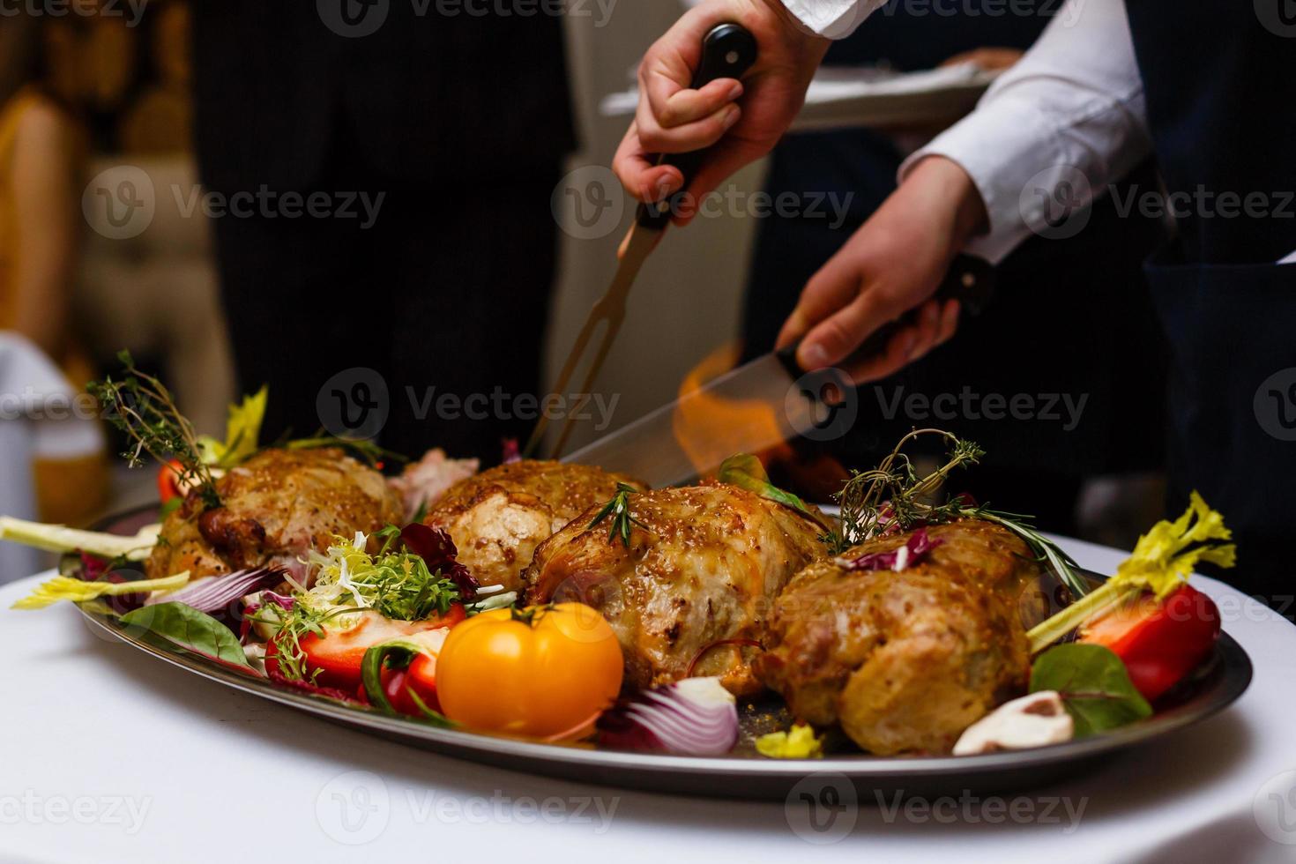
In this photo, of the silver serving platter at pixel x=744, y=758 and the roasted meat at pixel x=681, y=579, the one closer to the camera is the silver serving platter.
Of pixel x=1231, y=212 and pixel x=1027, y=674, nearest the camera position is pixel x=1027, y=674.
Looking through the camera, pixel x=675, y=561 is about 0.904 metres away.
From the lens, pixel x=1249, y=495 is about 1.095 metres away.
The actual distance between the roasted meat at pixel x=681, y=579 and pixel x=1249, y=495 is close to 0.419 metres.
